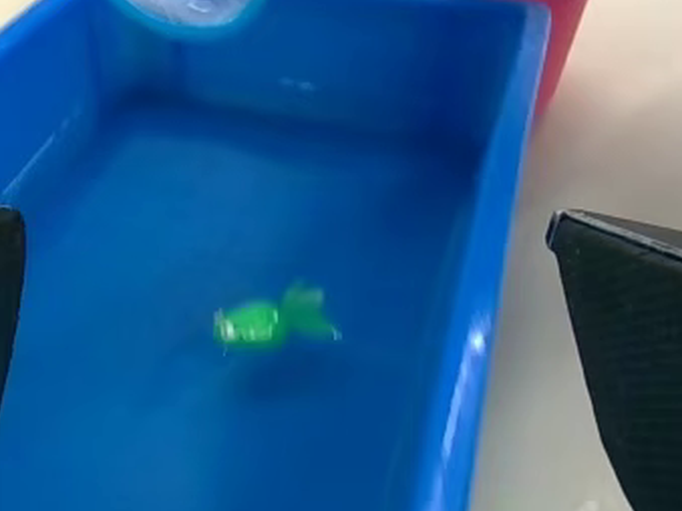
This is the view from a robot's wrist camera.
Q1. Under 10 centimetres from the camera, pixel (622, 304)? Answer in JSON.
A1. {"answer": true}

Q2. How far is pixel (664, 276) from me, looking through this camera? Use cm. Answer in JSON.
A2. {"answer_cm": 7.9}

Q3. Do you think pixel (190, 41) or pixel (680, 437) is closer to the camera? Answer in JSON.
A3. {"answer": "pixel (680, 437)"}

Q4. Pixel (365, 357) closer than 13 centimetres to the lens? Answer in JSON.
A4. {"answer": false}

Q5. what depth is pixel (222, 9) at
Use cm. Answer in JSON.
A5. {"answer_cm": 27.0}

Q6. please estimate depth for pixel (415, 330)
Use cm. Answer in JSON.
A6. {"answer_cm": 25.6}

